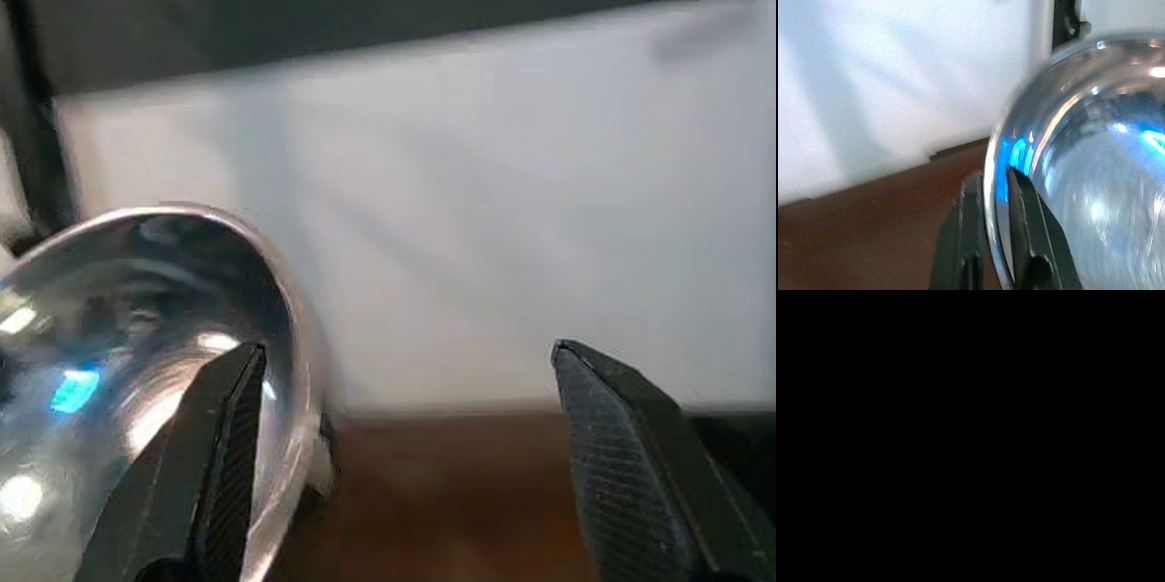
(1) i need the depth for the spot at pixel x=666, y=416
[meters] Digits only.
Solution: 0.087
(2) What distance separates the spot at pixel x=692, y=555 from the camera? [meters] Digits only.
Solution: 0.070
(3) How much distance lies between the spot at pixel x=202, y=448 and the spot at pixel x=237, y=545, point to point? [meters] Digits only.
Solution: 0.013
